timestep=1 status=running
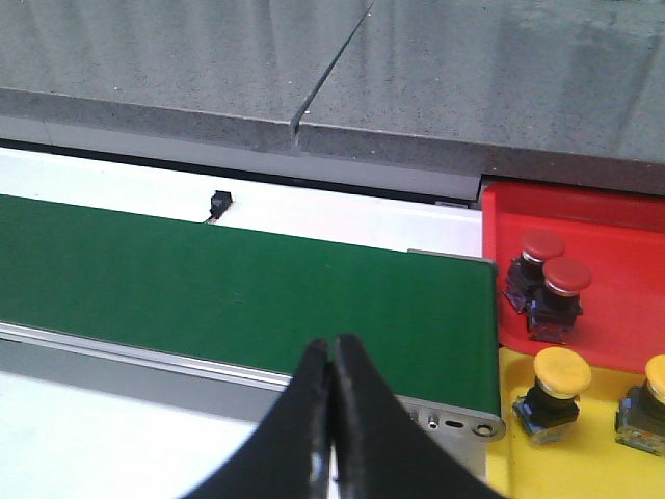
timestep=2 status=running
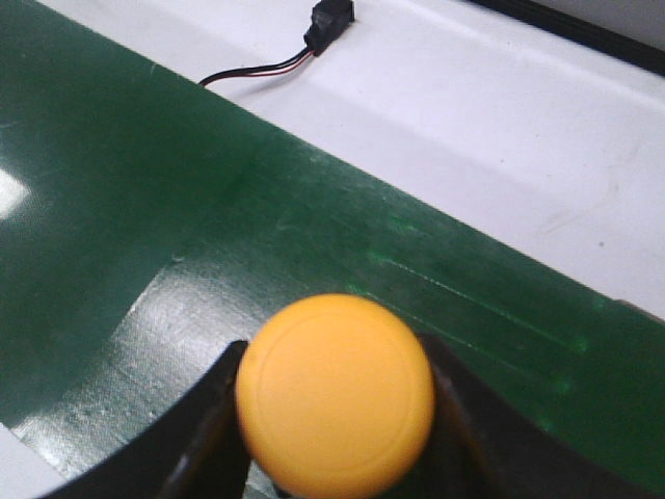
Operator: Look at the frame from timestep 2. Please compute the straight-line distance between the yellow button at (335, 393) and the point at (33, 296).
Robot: Close to 15.3 cm.
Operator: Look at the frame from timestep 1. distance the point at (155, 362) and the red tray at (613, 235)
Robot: Around 49.8 cm.
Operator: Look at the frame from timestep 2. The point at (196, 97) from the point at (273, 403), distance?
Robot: The distance is about 17.1 cm.
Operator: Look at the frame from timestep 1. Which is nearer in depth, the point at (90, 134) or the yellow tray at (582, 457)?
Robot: Going with the yellow tray at (582, 457).
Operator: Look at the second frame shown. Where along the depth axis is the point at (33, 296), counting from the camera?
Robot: Roughly 19.4 cm from the viewpoint.
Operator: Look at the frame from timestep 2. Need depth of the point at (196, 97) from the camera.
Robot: 22.6 cm or so.
